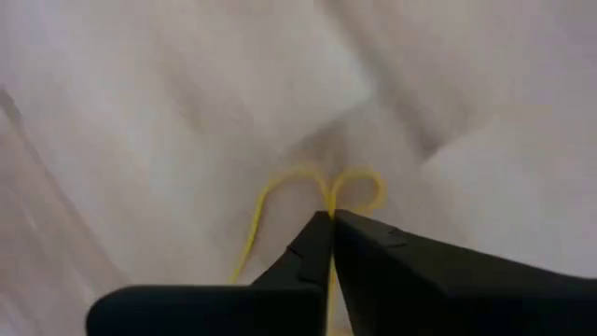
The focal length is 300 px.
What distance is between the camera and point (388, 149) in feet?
0.382

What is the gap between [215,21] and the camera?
11.4 cm

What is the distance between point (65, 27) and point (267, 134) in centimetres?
8.7

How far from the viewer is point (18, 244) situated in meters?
0.118

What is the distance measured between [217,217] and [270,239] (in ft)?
0.074

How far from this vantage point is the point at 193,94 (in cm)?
11.6

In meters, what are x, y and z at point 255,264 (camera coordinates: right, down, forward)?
(-0.018, 0.037, 0.118)

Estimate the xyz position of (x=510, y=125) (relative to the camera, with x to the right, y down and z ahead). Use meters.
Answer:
(0.081, -0.017, 0.116)

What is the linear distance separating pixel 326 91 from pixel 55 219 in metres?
0.117

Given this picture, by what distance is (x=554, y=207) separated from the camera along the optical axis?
4.61 inches

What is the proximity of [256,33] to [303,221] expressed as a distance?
74 mm

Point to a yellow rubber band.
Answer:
(253,227)

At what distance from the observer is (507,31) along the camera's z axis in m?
0.114

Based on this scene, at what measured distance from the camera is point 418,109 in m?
0.116

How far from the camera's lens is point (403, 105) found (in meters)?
0.116
